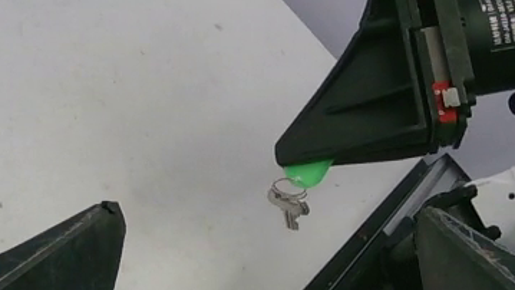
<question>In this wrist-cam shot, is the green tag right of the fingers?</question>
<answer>yes</answer>
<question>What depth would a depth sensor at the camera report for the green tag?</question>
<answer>about 290 millimeters</answer>
